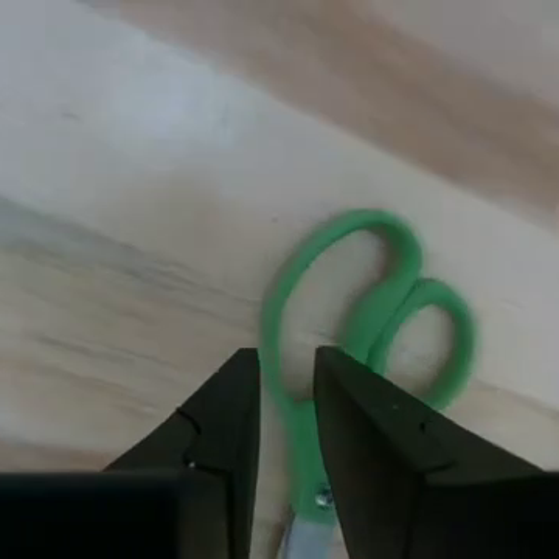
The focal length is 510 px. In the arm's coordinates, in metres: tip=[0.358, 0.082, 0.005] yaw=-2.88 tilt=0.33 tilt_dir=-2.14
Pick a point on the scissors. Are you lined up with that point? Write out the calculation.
Scissors: at (370, 311)
Going straight down, the gripper lands at: (273, 354)
Gap right in the image ≈ 0.023 m
Gap up in the image ≈ 0.010 m
Image right, in the arm's axes = (cos(yaw), sin(yaw)) = (cos(-2.88), sin(-2.88)) = (-0.966, -0.259)
Image up, in the arm's axes = (-sin(yaw), cos(yaw)) = (0.259, -0.966)
Move = gap right * image right + gap up * image up = 0.023 * (-0.966, -0.259) + 0.010 * (0.259, -0.966) = (-0.020, -0.016) m
Target = tip + move = (0.358, 0.082) + (-0.020, -0.016) = (0.338, 0.066) m
Length of the move = sqrt((-0.020)^2 + (-0.016)^2) = 0.026 m
Lined up (within 0.02 m)? 0.026 >= 0.02, so no
